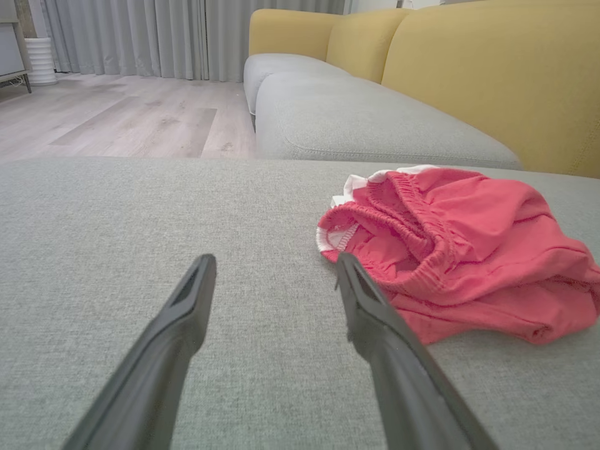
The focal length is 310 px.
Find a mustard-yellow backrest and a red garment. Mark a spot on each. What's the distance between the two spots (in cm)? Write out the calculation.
Mustard-yellow backrest: pixel (547, 70), depth ≈ 65.5 cm
Red garment: pixel (456, 239), depth ≈ 18.2 cm
Gap across the image ≈ 63.0 cm
Depth gap = 65.5 - 18.2 = 47.3 cm
Total distance = sqrt(gap across the image^2 + depth gap^2) = sqrt(63.0^2 + 47.3^2) = 78.8 cm
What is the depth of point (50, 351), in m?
0.16
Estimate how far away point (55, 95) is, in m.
2.25
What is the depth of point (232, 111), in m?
2.17
